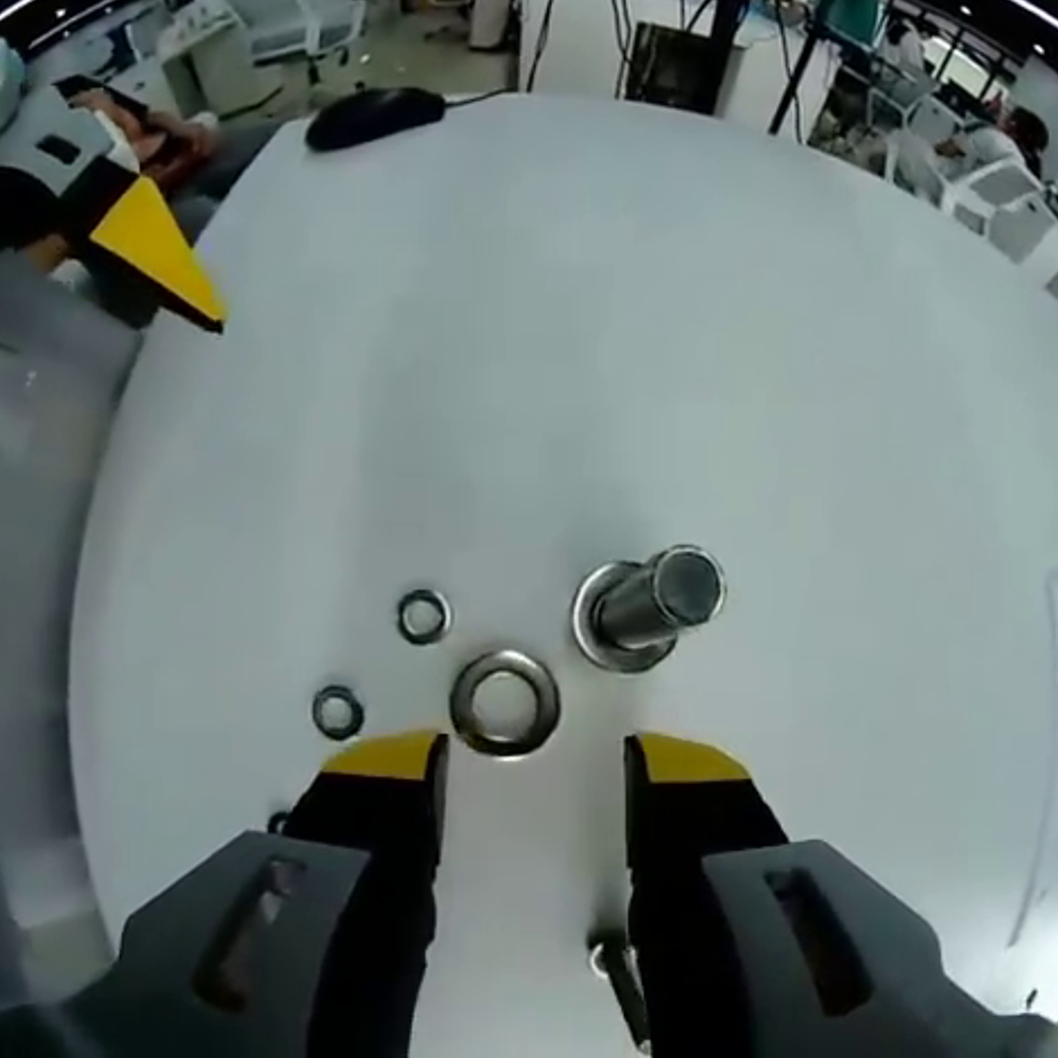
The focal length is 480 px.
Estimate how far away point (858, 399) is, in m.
0.190
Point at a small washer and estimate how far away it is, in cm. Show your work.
Pixel: (507, 662)
Opposite edges: (451, 703), (559, 703)
Span in pixels = 559 - 451 = 108 px
Real span: about 3.5 cm
Depth = focal length * real span / span in pixels = 480 * 3.5 / 108 = 15.6 cm
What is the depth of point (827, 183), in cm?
26.6
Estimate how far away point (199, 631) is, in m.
0.150
